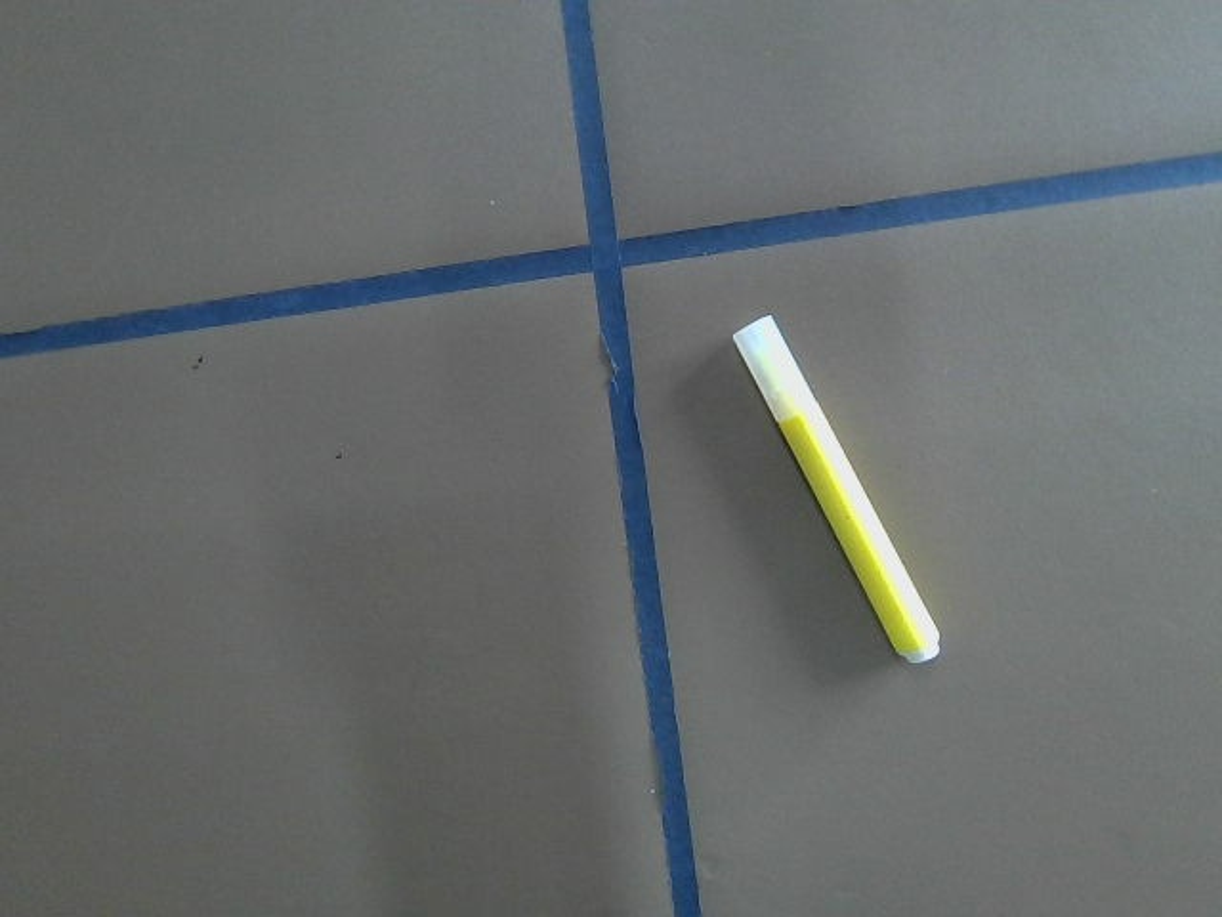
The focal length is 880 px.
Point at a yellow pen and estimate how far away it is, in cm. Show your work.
Pixel: (888, 587)
Endpoints: (751, 323), (927, 660)
Size in the image = √((927 - 751)² + (660 - 323)²) = 380 px
Actual size ≈ 13.2 cm
Distance = focal length · actual size / size in the image = 880 · 13.2 / 380 = 30.6 cm
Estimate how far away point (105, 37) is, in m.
0.33
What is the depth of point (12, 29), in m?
0.34
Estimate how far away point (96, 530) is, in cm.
34.1
